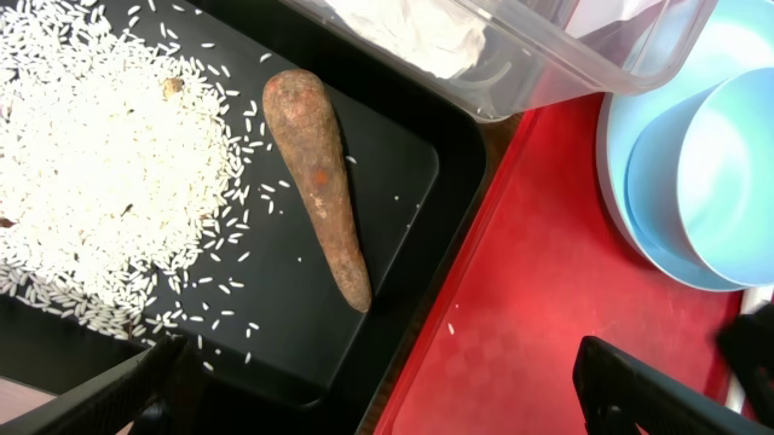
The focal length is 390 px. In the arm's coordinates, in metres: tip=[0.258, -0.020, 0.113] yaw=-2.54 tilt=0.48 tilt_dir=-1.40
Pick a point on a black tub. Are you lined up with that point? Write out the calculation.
Black tub: at (323, 349)
Spot straight below the gripper: (341, 279)
Gap right in the picture ≈ -0.008 m
Gap up in the picture ≈ -0.042 m
Picture right, in the arm's axes = (cos(yaw), sin(yaw)) = (cos(-2.54), sin(-2.54)) = (-0.824, -0.566)
Picture up, in the arm's axes = (-sin(yaw), cos(yaw)) = (0.566, -0.824)
Move = gap right × picture right + gap up × picture up = -0.008 × (-0.824, -0.566) + (-0.042) × (0.566, -0.824) = (-0.017, 0.039) m
Goal = tip + move = (0.258, -0.020) + (-0.017, 0.039) = (0.241, 0.019) m
Length of the move = √((-0.017)² + 0.039²) = 0.043 m
Lined up (within 0.02 m)? 0.043 ≥ 0.02, so no
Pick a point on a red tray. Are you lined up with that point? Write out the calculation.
Red tray: at (549, 284)
Spot straight below the gripper: (341, 279)
Gap right in the picture ≈ 0.131 m
Gap up in the picture ≈ -0.011 m
Picture right, in the arm's axes = (cos(yaw), sin(yaw)) = (cos(-2.54), sin(-2.54)) = (-0.824, -0.566)
Picture up, in the arm's axes = (-sin(yaw), cos(yaw)) = (0.566, -0.824)
Move = gap right × picture right + gap up × picture up = 0.131 × (-0.824, -0.566) + (-0.011) × (0.566, -0.824) = (-0.114, -0.065) m
Goal = tip + move = (0.258, -0.020) + (-0.114, -0.065) = (0.144, -0.085) m
Length of the move = √((-0.114)² + (-0.065)²) = 0.131 m
Lined up (within 0.02 m)? 0.131 ≥ 0.02, so no
